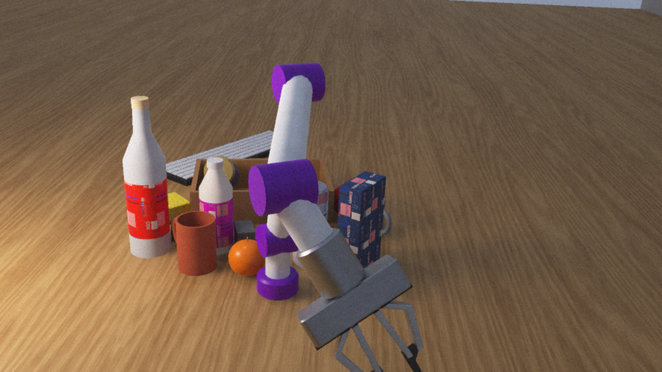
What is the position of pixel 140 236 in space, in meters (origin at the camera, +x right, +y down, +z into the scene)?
(-0.356, 0.094, 1.208)

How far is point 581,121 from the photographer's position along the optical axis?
7.256 feet

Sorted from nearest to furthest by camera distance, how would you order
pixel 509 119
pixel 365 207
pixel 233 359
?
1. pixel 233 359
2. pixel 365 207
3. pixel 509 119

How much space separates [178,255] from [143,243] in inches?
3.35

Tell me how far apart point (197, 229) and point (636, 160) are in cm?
133.4

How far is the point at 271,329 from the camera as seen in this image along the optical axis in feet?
3.38

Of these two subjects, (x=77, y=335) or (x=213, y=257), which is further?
(x=213, y=257)

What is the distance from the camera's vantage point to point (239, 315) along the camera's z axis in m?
1.06

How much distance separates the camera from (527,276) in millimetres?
1220

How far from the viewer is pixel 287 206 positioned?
2.258 feet

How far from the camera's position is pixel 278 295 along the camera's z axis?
1.10 m

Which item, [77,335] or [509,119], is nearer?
[77,335]

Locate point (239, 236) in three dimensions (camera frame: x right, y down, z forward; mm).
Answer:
(-176, 97, 1236)

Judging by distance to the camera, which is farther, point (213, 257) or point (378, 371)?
point (213, 257)

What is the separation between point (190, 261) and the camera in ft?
3.81

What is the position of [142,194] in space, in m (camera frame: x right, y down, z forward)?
(-0.341, 0.015, 1.174)

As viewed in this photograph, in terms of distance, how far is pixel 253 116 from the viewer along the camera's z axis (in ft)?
6.92

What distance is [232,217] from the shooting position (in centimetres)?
124.5

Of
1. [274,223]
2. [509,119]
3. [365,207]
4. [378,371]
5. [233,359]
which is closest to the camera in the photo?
[378,371]

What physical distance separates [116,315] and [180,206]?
0.35 meters

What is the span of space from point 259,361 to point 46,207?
0.72 meters

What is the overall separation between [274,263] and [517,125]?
4.262ft

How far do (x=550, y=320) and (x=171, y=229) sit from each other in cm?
72.6
